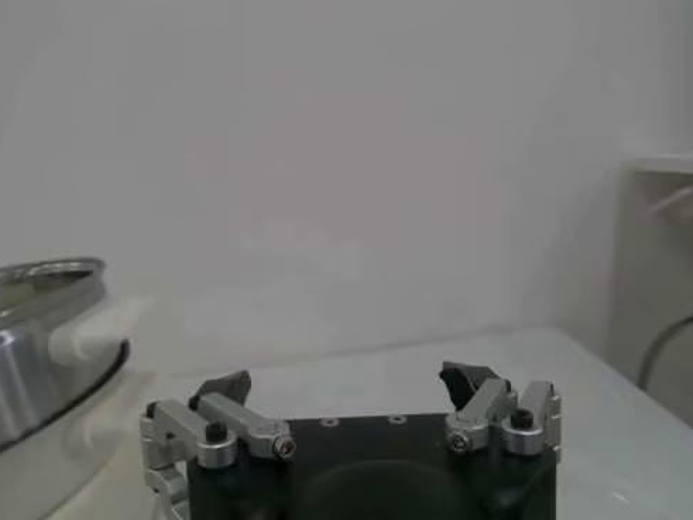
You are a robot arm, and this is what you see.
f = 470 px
Using depth, how far is the spot at pixel <553, 45> from the spot at pixel <181, 199>? (in mm)
513
How long would a straight line from the spot at pixel <628, 110> to the spot at pixel <161, 366> be? (in mm)
726
What's the depth to the spot at pixel <143, 351>? (in mm)
666
Taking 270 mm as the threshold, is the spot at pixel <421, 392> beyond it from the camera?
yes
Distance between the spot at pixel <563, 327> and the spot at pixel <143, 351> please
(in mm)
614
I want the one farther from the camera, the spot at pixel <553, 45> or the spot at pixel <563, 327>.
spot at pixel <563, 327>
How much distance separates the camera from the spot at pixel <161, 366>? (in mm)
672
